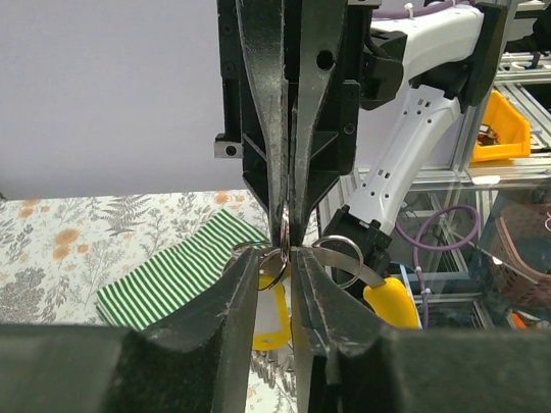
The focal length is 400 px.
Question: How far is pixel (x=86, y=175) from me, looking through this camera in m? Roughly is fine.
Answer: From the lens, pixel (x=86, y=175) is about 0.87 metres away.

Question: Calculate the distance from pixel (x=266, y=88) to pixel (x=537, y=254). I need it in m. Roughly is fine.
Answer: The direct distance between pixel (x=266, y=88) and pixel (x=537, y=254) works out to 0.66 metres.

Question: At what distance from the camera does pixel (x=135, y=183) appear in m? Roughly is fine.
Answer: The z-distance from the camera to pixel (x=135, y=183) is 0.88 metres.

Question: Estimate how far from the lens pixel (x=266, y=88) is. I need it in m. Roughly is fine.
Answer: From the viewpoint of this photo, pixel (x=266, y=88) is 0.17 metres away.

Question: Between pixel (x=368, y=217) and pixel (x=529, y=144), which is at greater depth?
Answer: Seen from the camera, of pixel (x=368, y=217) and pixel (x=529, y=144) the further one is pixel (x=529, y=144).

